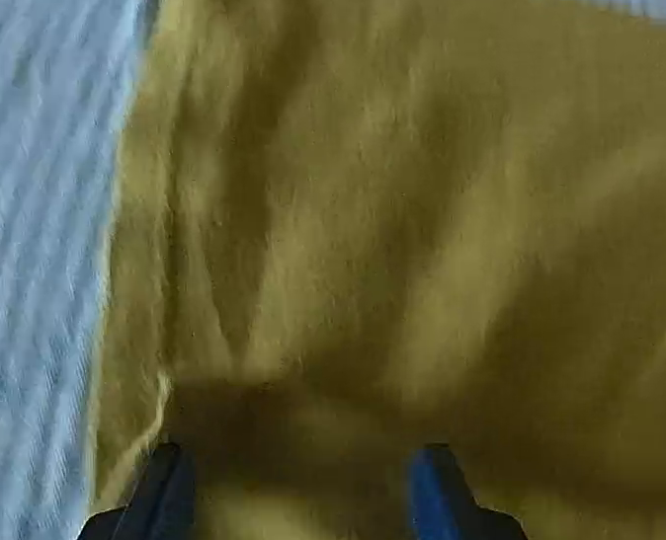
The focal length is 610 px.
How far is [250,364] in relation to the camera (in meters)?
0.141

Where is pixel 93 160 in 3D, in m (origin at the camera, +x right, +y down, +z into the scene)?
(-0.068, -0.032, 0.162)

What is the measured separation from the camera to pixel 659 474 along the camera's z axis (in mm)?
144

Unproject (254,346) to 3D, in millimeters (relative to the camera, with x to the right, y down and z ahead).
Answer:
(-19, 18, 143)

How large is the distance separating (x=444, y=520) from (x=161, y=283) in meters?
0.089

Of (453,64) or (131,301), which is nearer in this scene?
(131,301)

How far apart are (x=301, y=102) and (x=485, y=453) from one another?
108 millimetres

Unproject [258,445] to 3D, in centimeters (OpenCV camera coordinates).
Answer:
(-1.7, 4.1, 13.5)

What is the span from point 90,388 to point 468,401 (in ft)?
0.307

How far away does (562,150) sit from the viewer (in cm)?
17.4

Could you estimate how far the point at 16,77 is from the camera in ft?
0.556

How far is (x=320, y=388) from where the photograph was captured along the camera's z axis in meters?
0.142

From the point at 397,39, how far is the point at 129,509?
0.158 m

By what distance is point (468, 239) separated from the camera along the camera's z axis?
0.522 feet

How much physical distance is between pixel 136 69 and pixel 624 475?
184 millimetres

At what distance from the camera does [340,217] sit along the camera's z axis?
0.510 feet

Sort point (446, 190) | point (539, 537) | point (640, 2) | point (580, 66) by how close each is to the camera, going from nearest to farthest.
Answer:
point (539, 537), point (446, 190), point (580, 66), point (640, 2)

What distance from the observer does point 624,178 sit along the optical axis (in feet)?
0.564

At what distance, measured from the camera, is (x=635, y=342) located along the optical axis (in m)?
0.155

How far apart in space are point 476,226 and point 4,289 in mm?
128

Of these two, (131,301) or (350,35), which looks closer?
(131,301)

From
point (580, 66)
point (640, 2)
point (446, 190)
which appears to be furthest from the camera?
point (640, 2)

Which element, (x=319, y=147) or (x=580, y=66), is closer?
(x=319, y=147)
